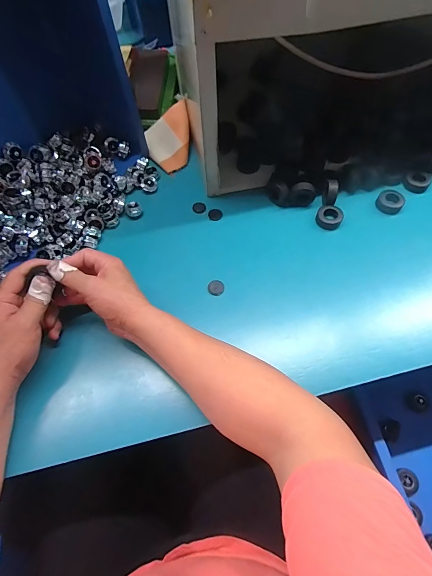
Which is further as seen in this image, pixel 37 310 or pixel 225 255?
pixel 225 255

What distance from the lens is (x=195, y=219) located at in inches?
20.03

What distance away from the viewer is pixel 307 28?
13.23 inches

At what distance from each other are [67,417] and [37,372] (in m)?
0.066

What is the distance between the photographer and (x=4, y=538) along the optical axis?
0.446 metres

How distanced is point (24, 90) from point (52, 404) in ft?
1.450

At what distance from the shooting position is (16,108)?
0.467m

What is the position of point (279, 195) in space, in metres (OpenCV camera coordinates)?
(0.096, -0.140, 0.494)

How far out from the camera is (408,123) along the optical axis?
501 millimetres

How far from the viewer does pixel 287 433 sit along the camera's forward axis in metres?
0.277

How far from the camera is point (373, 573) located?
0.175 metres

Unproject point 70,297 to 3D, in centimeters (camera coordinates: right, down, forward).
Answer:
(-18.4, 1.3, 40.9)

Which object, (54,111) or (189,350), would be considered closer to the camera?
(189,350)

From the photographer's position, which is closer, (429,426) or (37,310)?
(37,310)

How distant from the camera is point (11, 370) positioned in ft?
1.129

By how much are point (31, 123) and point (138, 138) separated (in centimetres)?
16.1

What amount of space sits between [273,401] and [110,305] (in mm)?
192

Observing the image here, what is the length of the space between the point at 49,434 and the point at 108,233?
0.280 metres

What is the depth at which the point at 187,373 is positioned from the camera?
1.076 ft

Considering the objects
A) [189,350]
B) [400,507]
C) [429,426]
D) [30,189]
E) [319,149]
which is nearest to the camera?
[400,507]

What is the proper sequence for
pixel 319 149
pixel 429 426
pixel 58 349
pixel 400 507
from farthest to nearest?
pixel 429 426 > pixel 319 149 > pixel 58 349 > pixel 400 507

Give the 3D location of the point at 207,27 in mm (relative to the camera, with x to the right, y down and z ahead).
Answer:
(-9, -257, 319)

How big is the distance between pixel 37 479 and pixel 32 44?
2.044 feet
